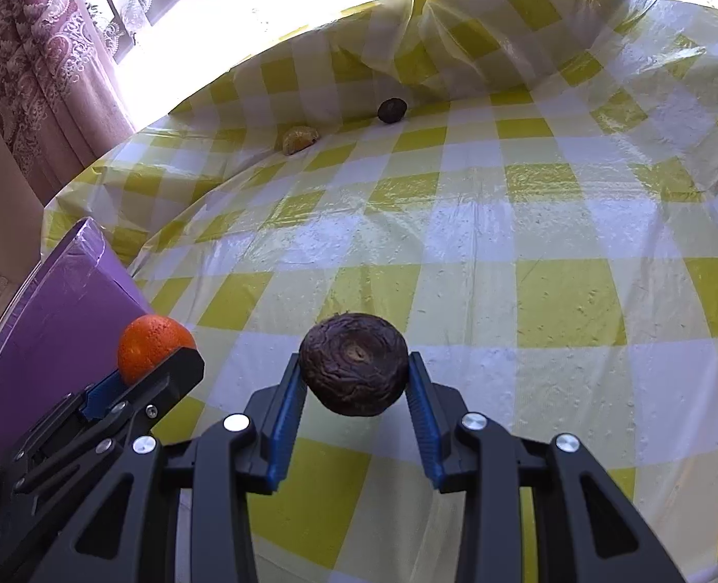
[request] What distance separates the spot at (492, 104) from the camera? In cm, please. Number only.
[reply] 33.3
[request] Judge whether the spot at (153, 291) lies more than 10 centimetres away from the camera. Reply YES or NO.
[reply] YES
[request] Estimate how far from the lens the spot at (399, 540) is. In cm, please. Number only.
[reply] 9.6
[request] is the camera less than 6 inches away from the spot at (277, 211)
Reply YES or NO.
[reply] NO
